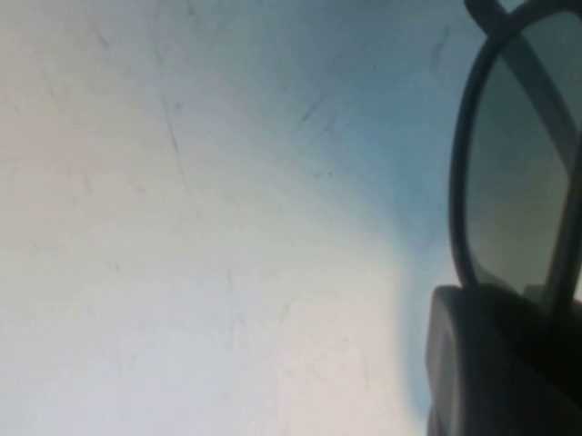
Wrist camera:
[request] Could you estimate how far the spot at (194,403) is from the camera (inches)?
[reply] approx. 6.6 in
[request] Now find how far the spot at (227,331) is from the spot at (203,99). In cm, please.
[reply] approx. 6.7 cm
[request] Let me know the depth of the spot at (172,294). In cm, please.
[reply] approx. 16.0 cm
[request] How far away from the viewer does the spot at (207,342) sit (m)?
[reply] approx. 0.164 m
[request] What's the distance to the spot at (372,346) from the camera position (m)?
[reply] approx. 0.163 m
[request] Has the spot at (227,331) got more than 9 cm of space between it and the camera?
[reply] yes
